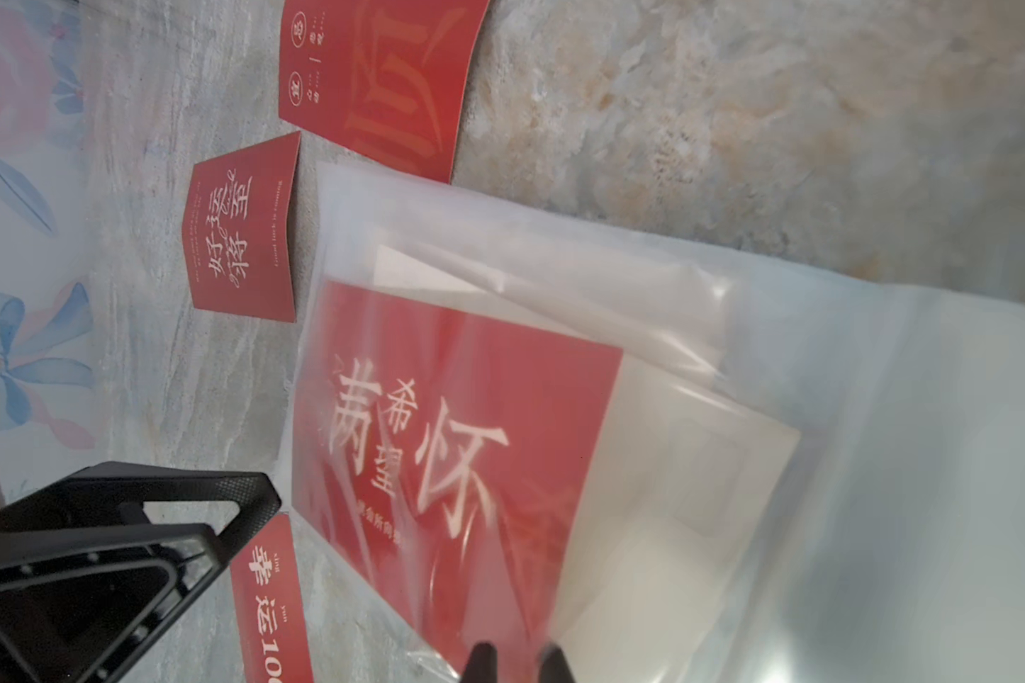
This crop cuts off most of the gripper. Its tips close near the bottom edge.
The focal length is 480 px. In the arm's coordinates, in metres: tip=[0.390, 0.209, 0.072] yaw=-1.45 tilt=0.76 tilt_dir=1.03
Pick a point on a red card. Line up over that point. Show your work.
Red card: pixel (240, 183)
Where the gripper would land: (650, 574)
Gap right in the image ≈ -0.251 m
Gap up in the image ≈ 0.164 m
Image right, in the arm's axes = (cos(yaw), sin(yaw)) = (cos(-1.45), sin(-1.45)) = (0.121, -0.993)
Image up, in the arm's axes = (-sin(yaw), cos(yaw)) = (0.993, 0.121)
Move = gap right * image right + gap up * image up = -0.251 * (0.121, -0.993) + 0.164 * (0.993, 0.121) = (0.132, 0.269) m
Goal = tip + move = (0.390, 0.209) + (0.132, 0.269) = (0.522, 0.478) m
Length of the move = sqrt(0.132^2 + 0.269^2) = 0.300 m
Lined up to begin with (within 0.02 m)? 0.300 >= 0.02, so no
